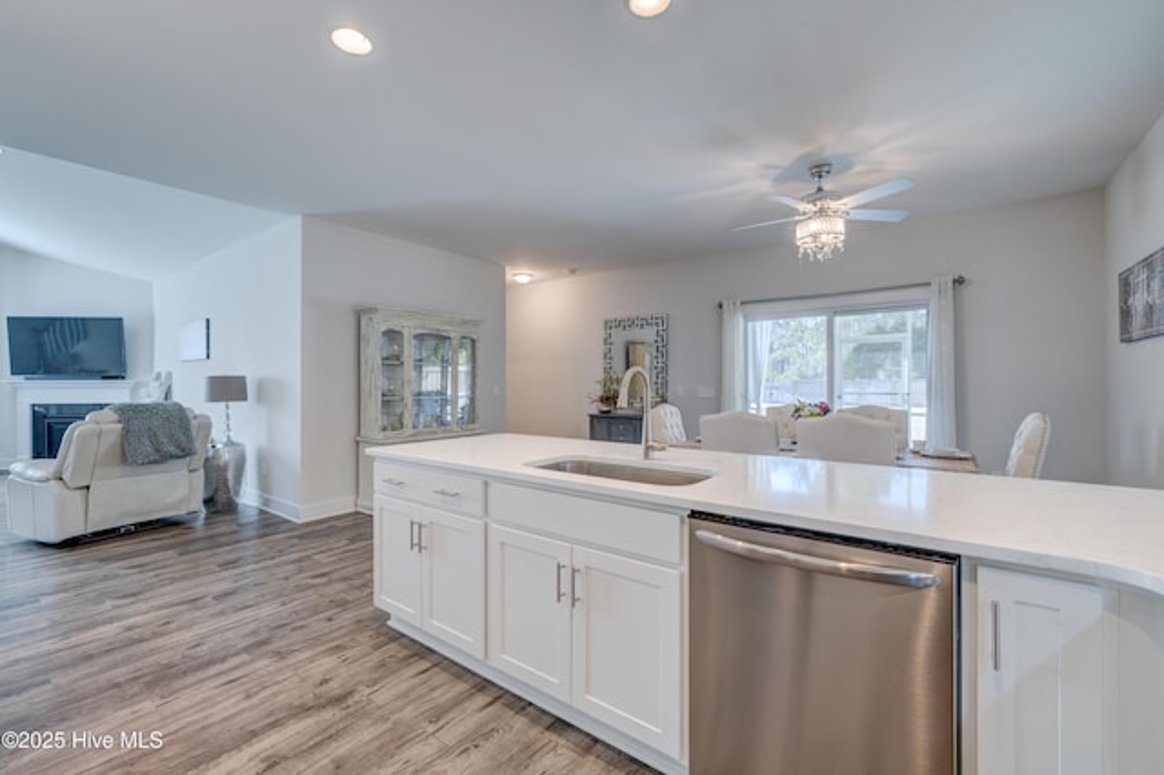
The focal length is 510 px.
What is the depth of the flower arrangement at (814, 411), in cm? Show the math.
Opposite edges: (792, 410), (832, 409)
Real span: about 31.7 cm
Apparent span = sqrt((832 - 792)^2 + (410 - 409)^2) = 40 px
Depth = focal length * real span / apparent span = 510 * 31.7 / 40 = 404.2 cm
